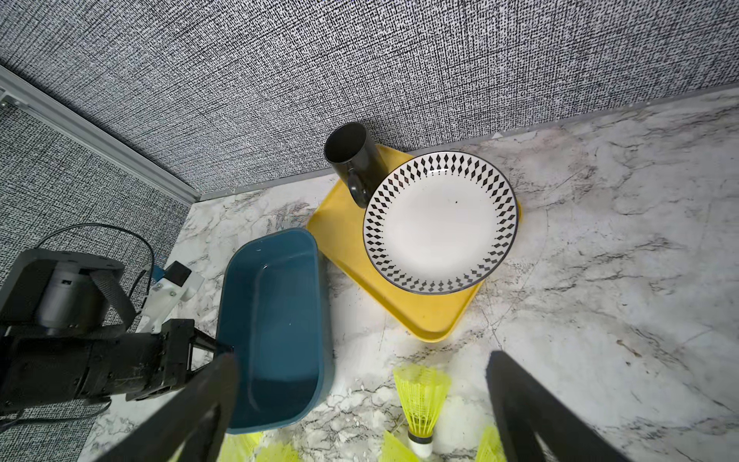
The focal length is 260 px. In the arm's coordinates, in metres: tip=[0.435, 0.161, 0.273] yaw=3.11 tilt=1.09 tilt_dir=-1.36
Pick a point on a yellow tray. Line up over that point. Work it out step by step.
Yellow tray: pixel (429, 315)
Going straight down, the gripper lands at: (457, 394)
Gap right in the image ≈ -0.020 m
Gap up in the image ≈ 0.083 m
Image right, in the arm's axes = (cos(yaw), sin(yaw)) = (cos(3.11), sin(3.11)) = (-1.000, 0.032)
Image up, in the arm's axes = (-sin(yaw), cos(yaw)) = (-0.032, -1.000)
Move = gap right · image right + gap up · image up = -0.020 · (-1.000, 0.032) + 0.083 · (-0.032, -1.000) = (0.017, -0.084) m
New position = tip + move = (0.435, 0.161) + (0.017, -0.084) = (0.452, 0.077) m
Length of the move = √(0.017² + (-0.084)²) = 0.086 m
Lined up to begin with (within 0.02 m)? 0.086 ≥ 0.02, so no
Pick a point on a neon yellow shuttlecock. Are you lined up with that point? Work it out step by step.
Neon yellow shuttlecock: pixel (489, 445)
Going straight down, the gripper lands at: (457, 394)
Gap right in the image ≈ 0.025 m
Gap up in the image ≈ -0.037 m
Image right, in the arm's axes = (cos(yaw), sin(yaw)) = (cos(3.11), sin(3.11)) = (-1.000, 0.032)
Image up, in the arm's axes = (-sin(yaw), cos(yaw)) = (-0.032, -1.000)
Move = gap right · image right + gap up · image up = 0.025 · (-1.000, 0.032) + (-0.037) · (-0.032, -1.000) = (-0.024, 0.038) m
New position = tip + move = (0.435, 0.161) + (-0.024, 0.038) = (0.411, 0.199) m
Length of the move = √((-0.024)² + 0.038²) = 0.045 m
Lined up (within 0.02 m)? 0.045 ≥ 0.02, so no
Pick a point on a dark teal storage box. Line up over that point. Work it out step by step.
Dark teal storage box: pixel (273, 316)
Going straight down, the gripper lands at: (457, 394)
Gap right in the image ≈ -0.274 m
Gap up in the image ≈ 0.104 m
Image right, in the arm's axes = (cos(yaw), sin(yaw)) = (cos(3.11), sin(3.11)) = (-1.000, 0.032)
Image up, in the arm's axes = (-sin(yaw), cos(yaw)) = (-0.032, -1.000)
Move = gap right · image right + gap up · image up = -0.274 · (-1.000, 0.032) + 0.104 · (-0.032, -1.000) = (0.271, -0.113) m
New position = tip + move = (0.435, 0.161) + (0.271, -0.113) = (0.706, 0.048) m
Length of the move = √(0.271² + (-0.113)²) = 0.294 m
Lined up to begin with (within 0.02 m)? 0.294 ≥ 0.02, so no
